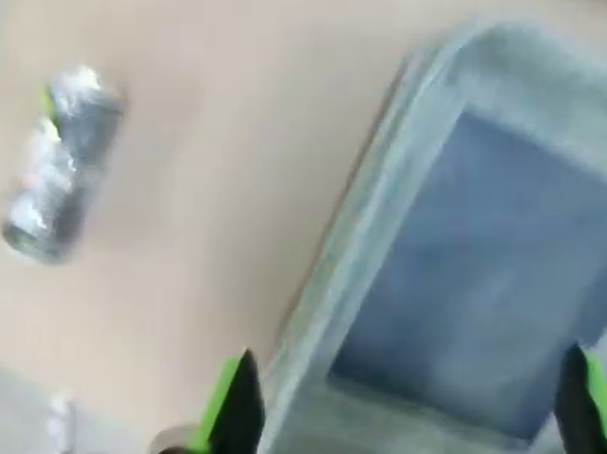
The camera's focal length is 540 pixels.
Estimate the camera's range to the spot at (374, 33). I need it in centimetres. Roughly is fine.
Approximately 30 cm
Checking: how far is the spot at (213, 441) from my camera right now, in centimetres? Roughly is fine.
Approximately 11 cm
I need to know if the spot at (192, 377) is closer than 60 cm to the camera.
Yep
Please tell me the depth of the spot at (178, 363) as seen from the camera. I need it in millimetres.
Approximately 364 mm
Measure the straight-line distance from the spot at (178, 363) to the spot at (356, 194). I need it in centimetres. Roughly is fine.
Approximately 18 cm
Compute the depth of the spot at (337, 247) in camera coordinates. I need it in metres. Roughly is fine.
Approximately 0.28 m
